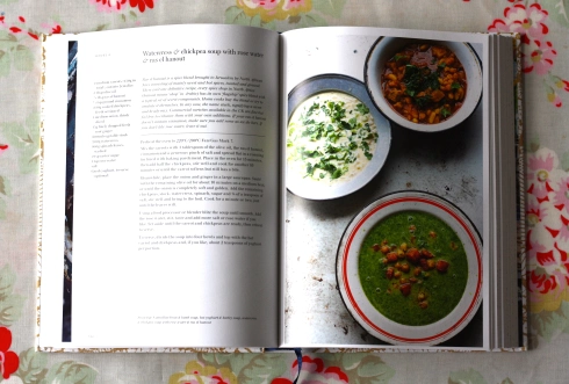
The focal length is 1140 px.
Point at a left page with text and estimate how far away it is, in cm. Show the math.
Pixel: (159, 188)
Endpoints: (150, 348), (171, 26)
Size in pixels = √((171 - 150)² + (348 - 26)²) = 323 px
Physical size ≈ 26.8 cm
Depth = focal length · physical size / size in pixels = 1140 · 26.8 / 323 = 94.6 cm
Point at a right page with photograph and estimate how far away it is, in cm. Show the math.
Pixel: (386, 190)
Endpoints: (386, 30), (388, 346)
Size in pixels = √((388 - 386)² + (346 - 30)²) = 316 px
Physical size ≈ 26.3 cm
Depth = focal length · physical size / size in pixels = 1140 · 26.3 / 316 = 94.9 cm
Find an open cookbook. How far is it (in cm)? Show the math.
Pixel: (281, 192)
Endpoints: (41, 192), (521, 188)
Size in pixels = √((521 - 41)² + (192 - 188)²) = 480 px
Physical size ≈ 40.0 cm
Depth = focal length · physical size / size in pixels = 1140 · 40.0 / 480 = 95.0 cm
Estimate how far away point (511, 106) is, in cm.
97.9
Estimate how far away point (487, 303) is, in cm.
95.3
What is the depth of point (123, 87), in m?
0.961
